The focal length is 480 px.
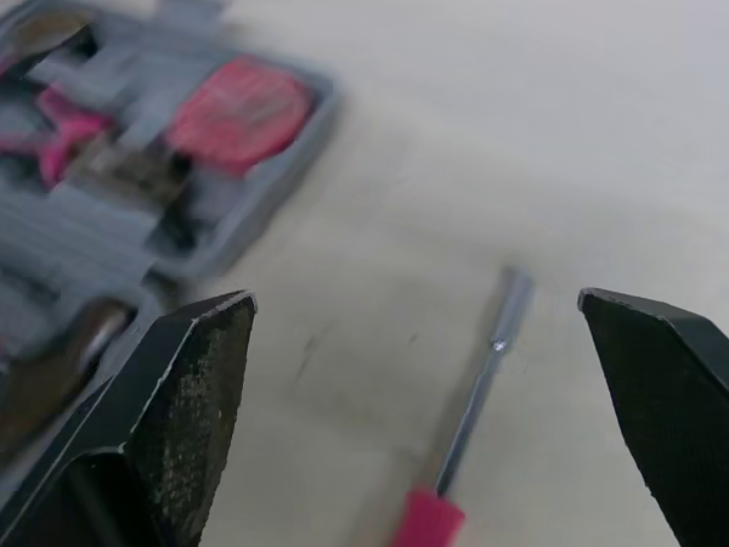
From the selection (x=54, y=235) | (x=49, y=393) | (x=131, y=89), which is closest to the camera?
(x=49, y=393)

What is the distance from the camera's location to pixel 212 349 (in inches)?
3.03

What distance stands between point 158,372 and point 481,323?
0.460 feet

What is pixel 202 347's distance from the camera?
0.240 ft

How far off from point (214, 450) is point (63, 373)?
117mm

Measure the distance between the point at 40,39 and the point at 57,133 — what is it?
7.5 centimetres

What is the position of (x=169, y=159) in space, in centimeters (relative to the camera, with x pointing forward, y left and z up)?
(21.1, 8.6, 5.0)

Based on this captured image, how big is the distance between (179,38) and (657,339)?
0.885 feet

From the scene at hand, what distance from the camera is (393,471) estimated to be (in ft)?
0.511

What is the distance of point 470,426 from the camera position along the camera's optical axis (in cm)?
16.0

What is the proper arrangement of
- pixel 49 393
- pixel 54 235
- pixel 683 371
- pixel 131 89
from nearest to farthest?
1. pixel 683 371
2. pixel 49 393
3. pixel 54 235
4. pixel 131 89

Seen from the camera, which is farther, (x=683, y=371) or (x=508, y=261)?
(x=508, y=261)

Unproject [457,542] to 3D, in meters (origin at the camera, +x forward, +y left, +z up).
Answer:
(0.140, -0.028, -0.080)

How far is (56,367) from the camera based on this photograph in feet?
0.536

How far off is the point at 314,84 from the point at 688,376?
0.213 metres

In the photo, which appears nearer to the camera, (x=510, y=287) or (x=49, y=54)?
(x=510, y=287)

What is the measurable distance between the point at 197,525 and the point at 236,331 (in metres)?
0.033

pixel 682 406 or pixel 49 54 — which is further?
pixel 49 54

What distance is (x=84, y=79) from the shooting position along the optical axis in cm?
24.0

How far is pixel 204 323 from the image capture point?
0.075 metres

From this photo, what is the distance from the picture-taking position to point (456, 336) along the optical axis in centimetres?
18.1

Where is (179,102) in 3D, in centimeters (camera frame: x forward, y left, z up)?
(23.2, 9.0, 8.3)

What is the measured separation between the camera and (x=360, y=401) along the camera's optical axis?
0.169m
